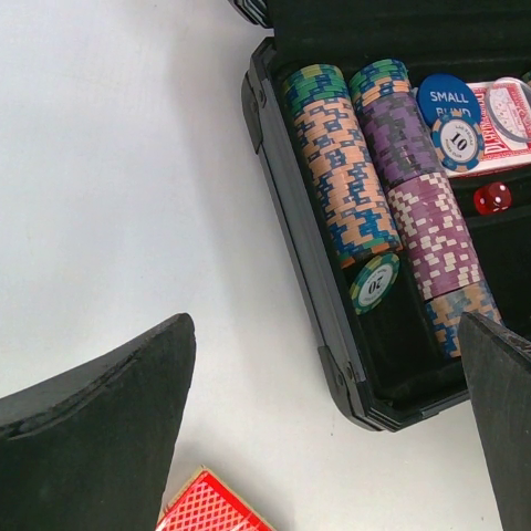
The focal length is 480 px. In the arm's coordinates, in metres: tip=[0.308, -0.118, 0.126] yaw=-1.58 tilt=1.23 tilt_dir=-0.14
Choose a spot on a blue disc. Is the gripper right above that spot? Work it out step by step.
Blue disc: pixel (445, 94)
Spot straight below the gripper: (254, 366)
Error right in the picture ~ 0.113 m
Error up in the picture ~ 0.178 m
Picture right, in the arm's axes = (cos(yaw), sin(yaw)) = (cos(-1.58), sin(-1.58)) = (-0.009, -1.000)
Picture up, in the arm's axes = (-sin(yaw), cos(yaw)) = (1.000, -0.009)
Move = error right * picture right + error up * picture up = 0.113 * (-0.009, -1.000) + 0.178 * (1.000, -0.009) = (0.177, -0.115) m
Goal = tip + move = (0.308, -0.118) + (0.177, -0.115) = (0.485, -0.233) m
Length of the move = sqrt(0.177**2 + (-0.115)**2) = 0.211 m
Lined up (within 0.02 m)? 0.211 >= 0.02, so no
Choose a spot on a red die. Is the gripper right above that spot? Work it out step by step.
Red die: pixel (493, 196)
Spot straight below the gripper: (254, 366)
Error right in the picture ~ 0.149 m
Error up in the picture ~ 0.112 m
Picture right, in the arm's axes = (cos(yaw), sin(yaw)) = (cos(-1.58), sin(-1.58)) = (-0.009, -1.000)
Picture up, in the arm's axes = (-sin(yaw), cos(yaw)) = (1.000, -0.009)
Move = error right * picture right + error up * picture up = 0.149 * (-0.009, -1.000) + 0.112 * (1.000, -0.009) = (0.111, -0.150) m
Goal = tip + move = (0.308, -0.118) + (0.111, -0.150) = (0.419, -0.268) m
Length of the move = sqrt(0.111**2 + (-0.150)**2) = 0.187 m
Lined up (within 0.02 m)? 0.187 >= 0.02, so no
